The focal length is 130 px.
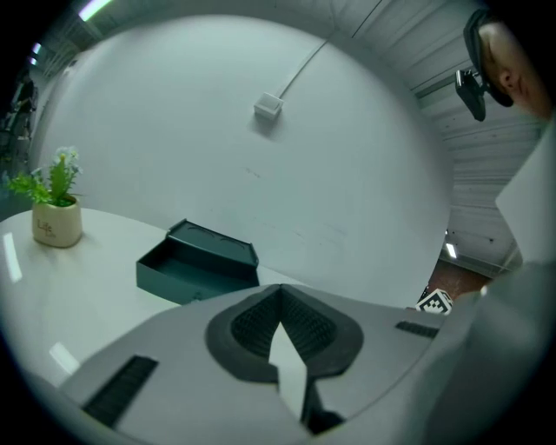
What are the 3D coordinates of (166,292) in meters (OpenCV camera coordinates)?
(-0.192, 0.122, 0.168)

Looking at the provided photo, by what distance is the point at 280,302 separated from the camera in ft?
0.329

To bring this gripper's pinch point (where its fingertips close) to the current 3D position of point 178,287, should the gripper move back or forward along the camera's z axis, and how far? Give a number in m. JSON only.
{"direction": "forward", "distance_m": 0.063}

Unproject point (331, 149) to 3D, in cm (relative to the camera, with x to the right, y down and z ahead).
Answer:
(22.6, -30.3, 49.3)

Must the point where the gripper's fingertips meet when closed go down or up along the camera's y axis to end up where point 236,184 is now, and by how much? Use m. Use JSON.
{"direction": "up", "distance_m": 0.186}

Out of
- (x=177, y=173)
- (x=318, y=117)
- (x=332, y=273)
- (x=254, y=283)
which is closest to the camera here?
(x=254, y=283)

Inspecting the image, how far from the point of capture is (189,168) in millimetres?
410

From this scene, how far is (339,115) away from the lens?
47.6 cm

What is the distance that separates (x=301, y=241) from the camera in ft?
1.714

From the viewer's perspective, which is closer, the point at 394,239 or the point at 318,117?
the point at 318,117

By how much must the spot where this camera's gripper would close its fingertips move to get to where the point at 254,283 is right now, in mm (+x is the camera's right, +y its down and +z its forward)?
(-69, 106, 203)

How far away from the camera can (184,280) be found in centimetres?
24.1

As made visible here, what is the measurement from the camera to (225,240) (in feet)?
1.325

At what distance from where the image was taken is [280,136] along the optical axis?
0.454 metres

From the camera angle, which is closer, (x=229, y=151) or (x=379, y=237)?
(x=229, y=151)

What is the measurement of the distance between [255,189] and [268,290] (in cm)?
41.5

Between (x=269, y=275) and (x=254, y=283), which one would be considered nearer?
(x=254, y=283)

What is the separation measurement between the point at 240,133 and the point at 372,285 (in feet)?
3.348

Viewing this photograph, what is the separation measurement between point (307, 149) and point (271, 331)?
55.5 centimetres

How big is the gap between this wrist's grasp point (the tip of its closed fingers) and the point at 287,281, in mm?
409

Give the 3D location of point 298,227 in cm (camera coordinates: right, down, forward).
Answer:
(8.0, 2.3, 51.3)

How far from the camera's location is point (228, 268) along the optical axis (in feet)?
1.062

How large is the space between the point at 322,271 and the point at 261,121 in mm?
683

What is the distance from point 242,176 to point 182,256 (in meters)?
0.323

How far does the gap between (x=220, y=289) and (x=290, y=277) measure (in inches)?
12.98

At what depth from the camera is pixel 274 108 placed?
0.394 metres

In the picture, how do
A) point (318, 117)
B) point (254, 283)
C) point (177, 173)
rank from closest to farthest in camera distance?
point (254, 283) → point (177, 173) → point (318, 117)
